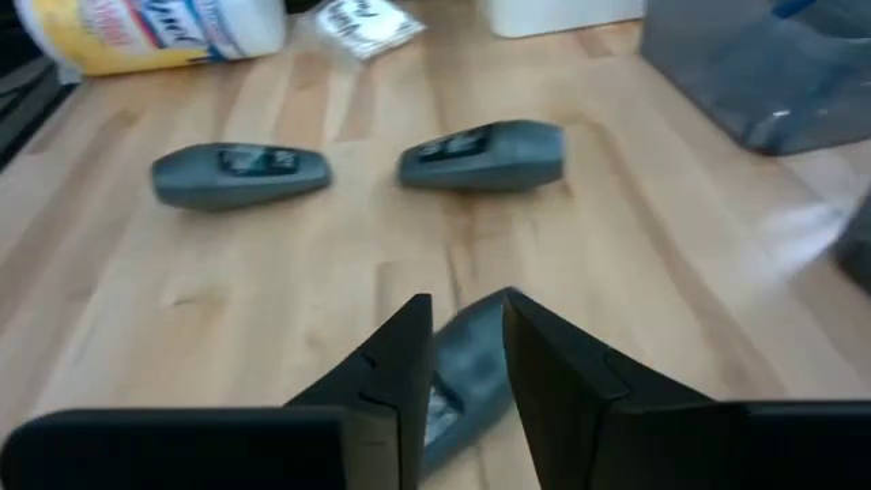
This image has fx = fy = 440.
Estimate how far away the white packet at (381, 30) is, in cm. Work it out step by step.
Real span ≈ 11.2 cm
Edges: (312, 30), (422, 30)
Span in pixels = 422 - 312 = 110 px
Distance = focal length · real span / span in pixels = 440 · 11.2 / 110 = 44.8 cm
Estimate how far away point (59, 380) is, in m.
0.233
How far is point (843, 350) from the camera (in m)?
0.205
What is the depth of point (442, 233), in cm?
27.8
